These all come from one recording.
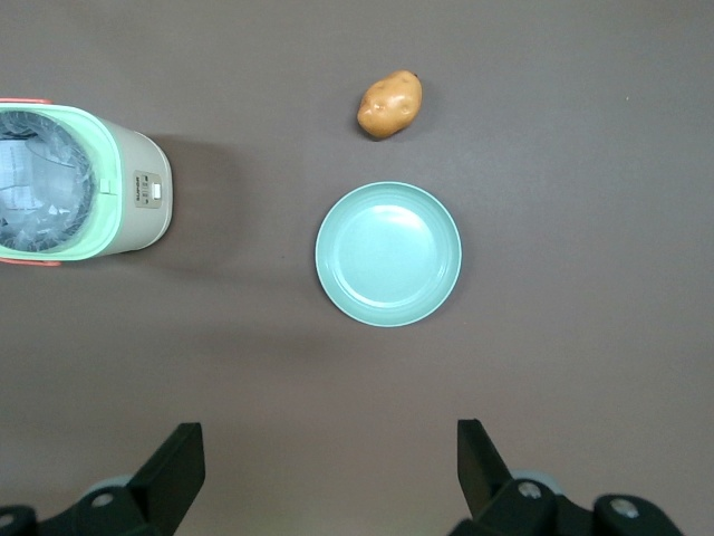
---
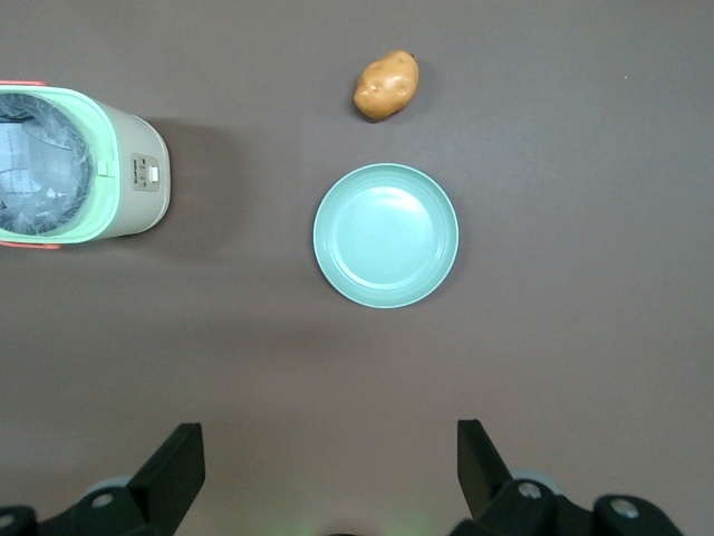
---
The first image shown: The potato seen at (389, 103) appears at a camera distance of 0.533 m.
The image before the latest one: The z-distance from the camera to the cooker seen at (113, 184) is 0.443 m.
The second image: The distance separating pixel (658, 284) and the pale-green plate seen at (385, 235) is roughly 0.399 m.
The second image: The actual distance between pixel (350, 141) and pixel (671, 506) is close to 0.738 m.
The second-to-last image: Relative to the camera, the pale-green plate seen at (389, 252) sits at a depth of 0.598 m.
